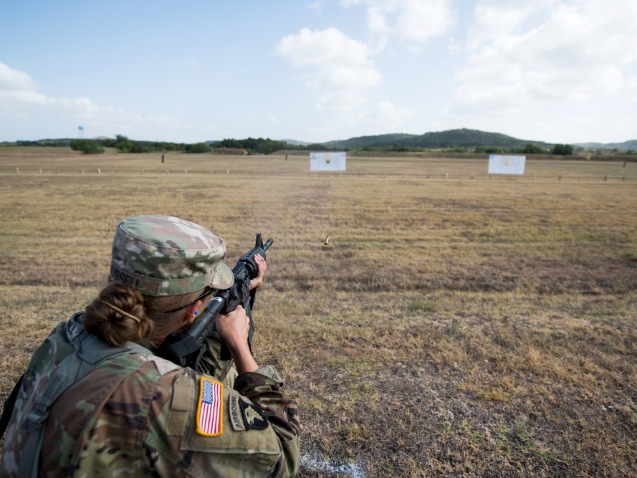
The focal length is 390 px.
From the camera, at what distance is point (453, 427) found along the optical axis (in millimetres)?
3002

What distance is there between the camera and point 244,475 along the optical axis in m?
1.22

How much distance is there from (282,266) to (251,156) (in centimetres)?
6270

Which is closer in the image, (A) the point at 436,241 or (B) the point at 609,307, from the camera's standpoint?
(B) the point at 609,307

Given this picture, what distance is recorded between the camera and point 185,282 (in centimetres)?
147

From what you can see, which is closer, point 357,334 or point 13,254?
point 357,334

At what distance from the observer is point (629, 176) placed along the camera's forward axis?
34.0 meters

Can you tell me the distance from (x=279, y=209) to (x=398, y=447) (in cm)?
1241

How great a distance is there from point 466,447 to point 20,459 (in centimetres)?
270

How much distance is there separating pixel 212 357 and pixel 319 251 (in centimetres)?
721

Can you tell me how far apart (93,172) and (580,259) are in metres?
35.2

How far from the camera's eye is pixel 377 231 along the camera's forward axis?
37.1 ft

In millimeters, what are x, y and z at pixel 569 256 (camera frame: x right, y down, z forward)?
(5662, 404, 8680)

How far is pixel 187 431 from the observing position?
3.70 feet

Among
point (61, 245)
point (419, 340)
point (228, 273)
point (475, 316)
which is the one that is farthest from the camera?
point (61, 245)

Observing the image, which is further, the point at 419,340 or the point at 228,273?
the point at 419,340

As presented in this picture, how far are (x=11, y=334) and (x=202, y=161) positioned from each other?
51340 millimetres

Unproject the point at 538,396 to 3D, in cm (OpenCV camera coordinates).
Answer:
(191, 137, 335)

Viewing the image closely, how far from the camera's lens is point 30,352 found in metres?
4.07

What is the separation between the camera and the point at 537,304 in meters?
5.84

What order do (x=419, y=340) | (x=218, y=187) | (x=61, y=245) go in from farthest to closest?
(x=218, y=187)
(x=61, y=245)
(x=419, y=340)

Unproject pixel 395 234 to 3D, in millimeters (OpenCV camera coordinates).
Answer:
(2173, -121, 10995)

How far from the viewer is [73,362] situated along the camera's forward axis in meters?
1.14
